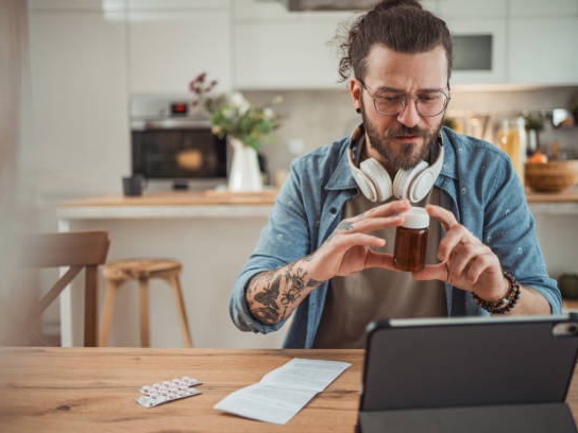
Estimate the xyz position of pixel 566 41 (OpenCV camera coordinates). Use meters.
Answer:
(2.10, -1.32, 3.99)

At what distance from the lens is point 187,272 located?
2.61 metres

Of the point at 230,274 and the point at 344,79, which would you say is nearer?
the point at 344,79

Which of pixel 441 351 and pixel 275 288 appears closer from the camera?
pixel 441 351

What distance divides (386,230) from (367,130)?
0.28 m

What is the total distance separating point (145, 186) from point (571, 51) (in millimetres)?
3408

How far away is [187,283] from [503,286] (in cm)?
182

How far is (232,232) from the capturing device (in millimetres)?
2568

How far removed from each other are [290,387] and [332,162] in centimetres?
73

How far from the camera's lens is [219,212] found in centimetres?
237

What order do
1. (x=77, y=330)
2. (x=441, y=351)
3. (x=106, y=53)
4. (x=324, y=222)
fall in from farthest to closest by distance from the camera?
(x=106, y=53) → (x=77, y=330) → (x=324, y=222) → (x=441, y=351)

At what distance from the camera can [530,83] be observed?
405cm

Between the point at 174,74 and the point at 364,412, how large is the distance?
3.65 meters

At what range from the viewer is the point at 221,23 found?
153 inches

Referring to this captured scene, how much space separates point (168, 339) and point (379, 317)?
60.7 inches

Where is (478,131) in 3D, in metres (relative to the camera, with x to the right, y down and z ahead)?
(1.41, -0.64, 3.91)

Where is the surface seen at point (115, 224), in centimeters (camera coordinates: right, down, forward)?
(-85, 4, 256)

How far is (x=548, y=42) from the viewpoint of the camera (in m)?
3.99

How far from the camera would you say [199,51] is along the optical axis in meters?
3.89

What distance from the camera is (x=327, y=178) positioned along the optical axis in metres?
1.44

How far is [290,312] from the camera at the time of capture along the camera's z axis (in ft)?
3.90

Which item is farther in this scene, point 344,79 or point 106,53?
point 106,53

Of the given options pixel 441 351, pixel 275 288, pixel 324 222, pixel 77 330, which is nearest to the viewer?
pixel 441 351
